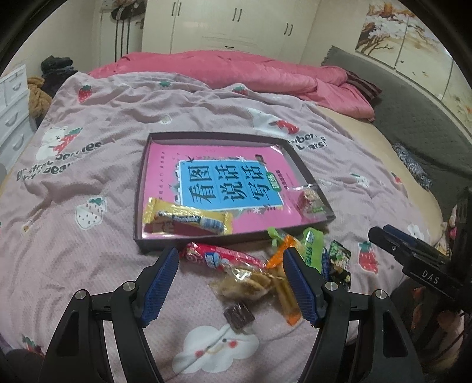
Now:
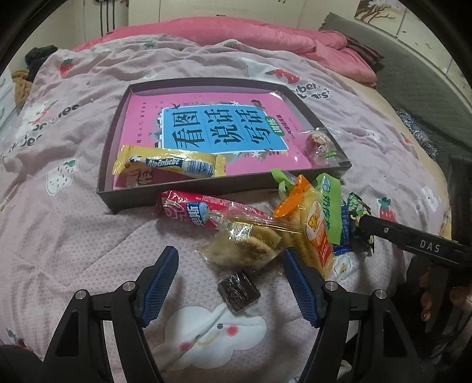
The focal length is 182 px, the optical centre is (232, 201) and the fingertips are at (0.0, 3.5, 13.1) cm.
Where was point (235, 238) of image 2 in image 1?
[239, 280]
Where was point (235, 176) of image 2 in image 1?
[239, 234]
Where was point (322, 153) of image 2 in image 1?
[310, 209]
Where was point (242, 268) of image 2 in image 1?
[242, 299]
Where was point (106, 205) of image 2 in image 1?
[138, 246]
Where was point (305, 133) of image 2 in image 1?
[298, 190]
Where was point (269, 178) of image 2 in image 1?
[265, 234]
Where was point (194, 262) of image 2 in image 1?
[207, 294]
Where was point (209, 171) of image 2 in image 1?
[220, 228]
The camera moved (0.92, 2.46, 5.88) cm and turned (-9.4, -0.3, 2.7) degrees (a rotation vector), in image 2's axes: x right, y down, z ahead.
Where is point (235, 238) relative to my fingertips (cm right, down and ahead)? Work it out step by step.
Match in image 1: (239, 280)
Lens distortion: small
Without the rotation = (239, 280) rotated by (9.4, 0.3, -2.7) degrees = (242, 246)
Disparity in y = 246 - 238 = 8 px, too small to triangulate
Depth by eye: about 11.9 cm
Right of the camera = (x - centre x) * depth / focal length = (235 - 232) * 11.9 / 182 = 0.2 cm
Down from the camera = (y - centre y) * depth / focal length = (238 - 201) * 11.9 / 182 = 2.4 cm
Offset = (right, down, depth) - fingertips = (0.2, 2.4, 11.9) - (0.0, 3.5, 13.1) = (0.2, -1.1, -1.2) cm
Between the fingers? maybe
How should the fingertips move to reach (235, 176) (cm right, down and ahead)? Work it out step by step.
Match in image 1: (239, 234)
Lens distortion: small
Without the rotation = (239, 234) rotated by (9.4, 0.3, -2.7) degrees = (241, 203)
Disparity in y = 203 - 176 = 27 px
Pixels from centre = 203 - 201 = 2 px
Depth = (focal length * move down - pixels from centre * move ahead) / disparity = (182 * 2.46 - 2 * 5.88) / 27 = (447.72 - 11.76) / 27 = 435.96 / 27 = 16.1 cm
Right of the camera = (x - centre x) * depth / focal length = (235 - 232) * 16.1 / 182 = 0.3 cm
Down from the camera = (y - centre y) * depth / focal length = (176 - 201) * 16.1 / 182 = -2.2 cm
Offset = (right, down, depth) - fingertips = (0.3, -2.2, 16.1) - (0.0, 3.5, 13.1) = (0.3, -5.7, 3.0) cm
Between the fingers? no
